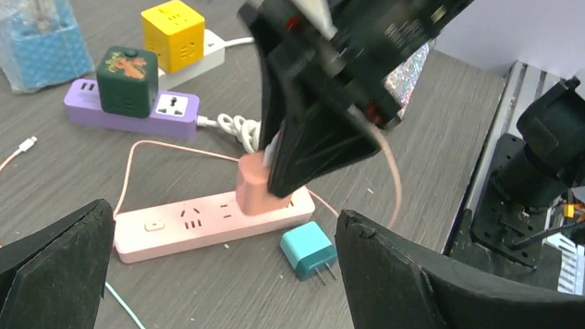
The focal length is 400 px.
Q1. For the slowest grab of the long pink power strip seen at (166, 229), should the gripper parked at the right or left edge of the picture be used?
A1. right

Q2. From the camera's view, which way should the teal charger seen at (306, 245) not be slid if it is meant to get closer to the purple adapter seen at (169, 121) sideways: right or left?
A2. right

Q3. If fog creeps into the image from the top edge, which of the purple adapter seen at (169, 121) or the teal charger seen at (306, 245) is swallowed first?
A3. the purple adapter

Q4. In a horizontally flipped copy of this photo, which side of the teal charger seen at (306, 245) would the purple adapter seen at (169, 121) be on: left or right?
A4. right

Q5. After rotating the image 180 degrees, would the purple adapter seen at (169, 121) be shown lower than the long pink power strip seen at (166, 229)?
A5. yes

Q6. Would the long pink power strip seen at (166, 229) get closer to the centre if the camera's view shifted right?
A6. no

